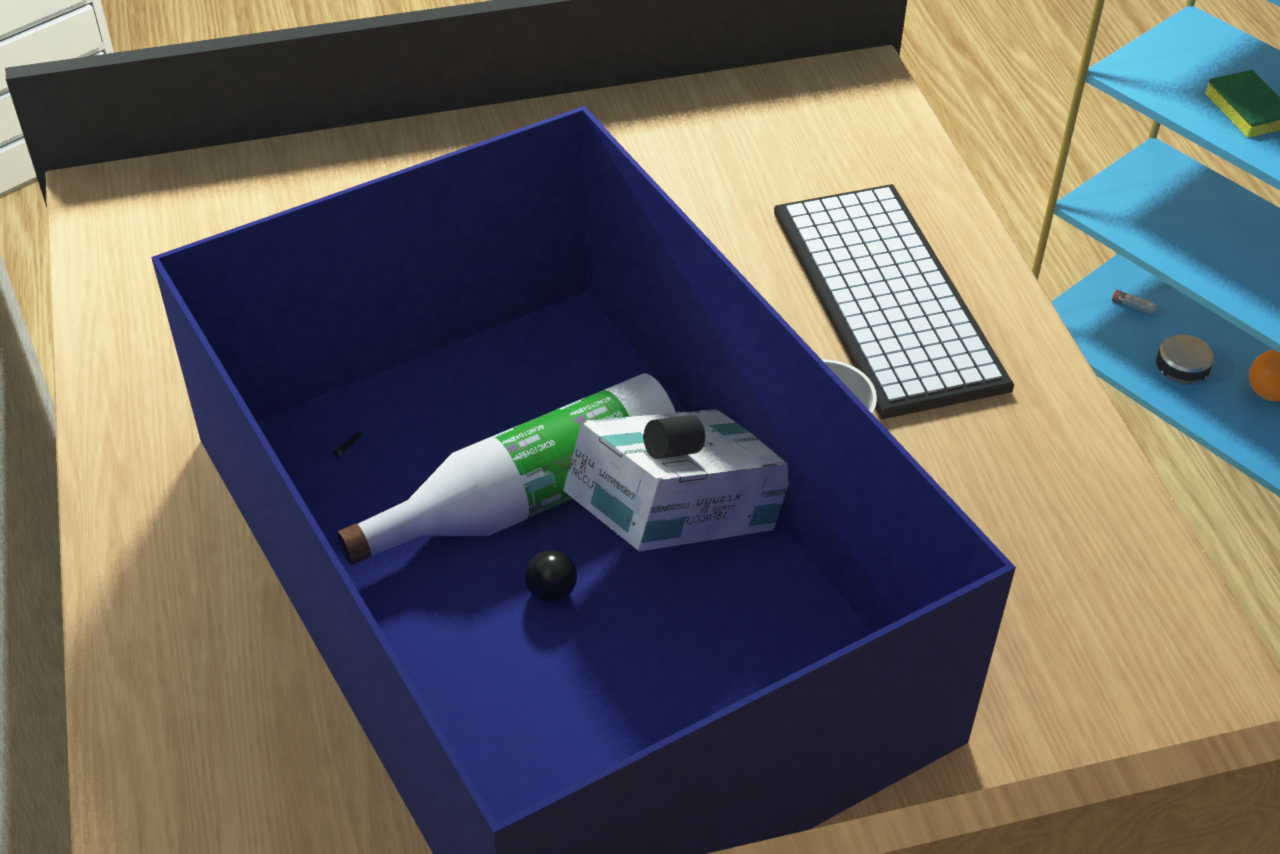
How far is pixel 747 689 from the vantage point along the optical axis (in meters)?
1.36

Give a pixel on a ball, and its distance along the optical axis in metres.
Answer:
[550,576], 1.386 metres

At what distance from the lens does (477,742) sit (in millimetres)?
1323

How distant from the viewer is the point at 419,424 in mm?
1550

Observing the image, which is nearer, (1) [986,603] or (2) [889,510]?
(1) [986,603]

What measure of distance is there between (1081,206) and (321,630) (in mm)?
1676

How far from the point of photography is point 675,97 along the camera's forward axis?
1892 mm

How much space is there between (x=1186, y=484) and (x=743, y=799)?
1613 mm

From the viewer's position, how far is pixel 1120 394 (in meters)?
2.72

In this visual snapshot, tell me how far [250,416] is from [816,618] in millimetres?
485

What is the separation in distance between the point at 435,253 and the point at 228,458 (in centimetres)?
26.5

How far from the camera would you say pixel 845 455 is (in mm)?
1319

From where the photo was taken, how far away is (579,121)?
4.988 ft

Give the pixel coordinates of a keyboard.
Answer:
(891, 301)

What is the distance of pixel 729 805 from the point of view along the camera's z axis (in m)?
1.18

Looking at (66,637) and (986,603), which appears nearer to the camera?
(986,603)

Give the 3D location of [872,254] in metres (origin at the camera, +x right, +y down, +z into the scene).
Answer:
(0.230, -0.170, 1.692)

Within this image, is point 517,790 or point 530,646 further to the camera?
point 530,646

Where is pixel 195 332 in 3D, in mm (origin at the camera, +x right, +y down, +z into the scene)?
(-343, -73, 1320)
